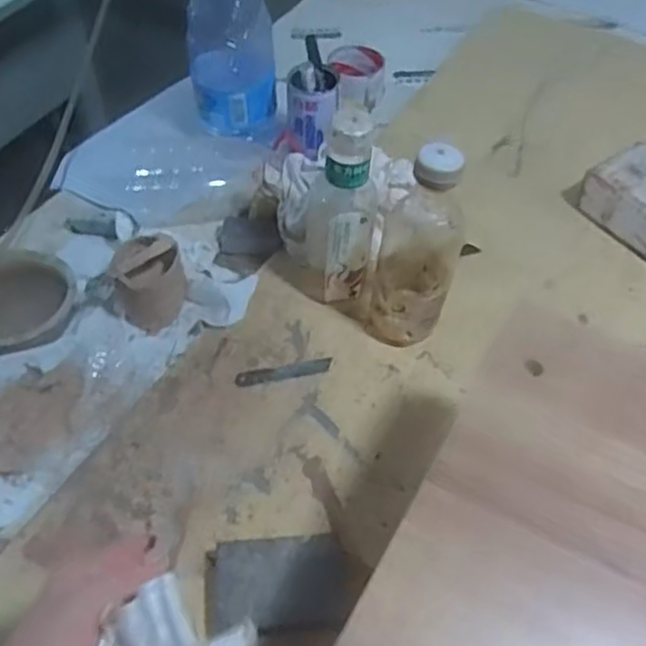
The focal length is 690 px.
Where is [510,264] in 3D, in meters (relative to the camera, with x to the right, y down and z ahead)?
(0.214, -0.066, 0.797)

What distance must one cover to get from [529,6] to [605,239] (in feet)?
1.913

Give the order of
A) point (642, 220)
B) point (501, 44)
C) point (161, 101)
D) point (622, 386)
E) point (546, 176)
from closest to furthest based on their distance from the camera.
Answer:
point (622, 386) < point (642, 220) < point (546, 176) < point (161, 101) < point (501, 44)

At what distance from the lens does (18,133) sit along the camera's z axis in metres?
1.742

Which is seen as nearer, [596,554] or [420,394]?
[596,554]

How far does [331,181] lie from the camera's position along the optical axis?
2.077ft

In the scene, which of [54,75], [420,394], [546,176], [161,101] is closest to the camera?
[420,394]

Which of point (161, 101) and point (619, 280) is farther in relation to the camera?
point (161, 101)

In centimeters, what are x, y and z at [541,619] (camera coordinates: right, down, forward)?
(11.5, 15.6, 35.6)

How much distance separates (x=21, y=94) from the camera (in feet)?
5.528

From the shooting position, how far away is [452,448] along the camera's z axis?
420 millimetres

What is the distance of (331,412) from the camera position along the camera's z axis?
2.143ft

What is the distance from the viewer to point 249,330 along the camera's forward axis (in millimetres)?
713

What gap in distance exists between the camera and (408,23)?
1.154 m

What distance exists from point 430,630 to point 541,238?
569 millimetres

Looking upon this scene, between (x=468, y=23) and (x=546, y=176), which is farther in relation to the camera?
(x=468, y=23)

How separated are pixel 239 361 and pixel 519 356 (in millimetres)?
305

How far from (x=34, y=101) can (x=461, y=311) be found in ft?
4.613

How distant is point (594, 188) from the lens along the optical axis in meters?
0.812

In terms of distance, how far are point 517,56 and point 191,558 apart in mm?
894

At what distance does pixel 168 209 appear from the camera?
835 mm

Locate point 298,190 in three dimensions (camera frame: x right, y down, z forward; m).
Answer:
(-0.028, -0.145, 0.767)

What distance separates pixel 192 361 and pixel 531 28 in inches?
32.82
